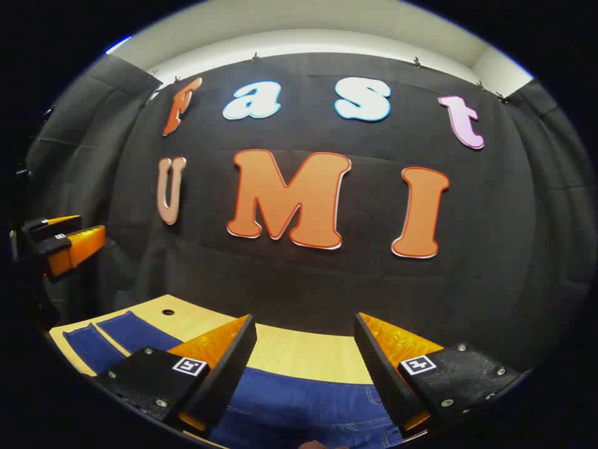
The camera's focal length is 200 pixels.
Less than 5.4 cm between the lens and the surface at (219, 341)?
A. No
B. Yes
A
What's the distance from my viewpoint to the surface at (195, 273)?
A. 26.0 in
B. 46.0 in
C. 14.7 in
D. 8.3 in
A
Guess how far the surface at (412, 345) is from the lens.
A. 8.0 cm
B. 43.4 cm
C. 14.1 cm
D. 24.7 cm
A
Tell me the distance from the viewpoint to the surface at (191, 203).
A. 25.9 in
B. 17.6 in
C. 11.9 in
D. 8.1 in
A
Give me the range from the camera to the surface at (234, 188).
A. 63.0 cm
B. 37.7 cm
A
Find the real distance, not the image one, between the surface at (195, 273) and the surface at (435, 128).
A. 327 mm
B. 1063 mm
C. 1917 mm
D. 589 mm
B
